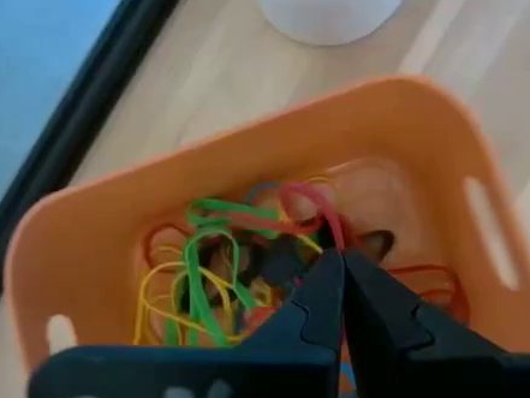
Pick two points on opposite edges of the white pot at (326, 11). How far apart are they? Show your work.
Actual size ≈ 7.5 cm
Opposite edges: (263, 12), (393, 12)
Apparent size = 393 - 263 = 130 px
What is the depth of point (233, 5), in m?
0.246
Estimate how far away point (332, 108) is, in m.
0.161
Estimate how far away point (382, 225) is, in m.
0.220
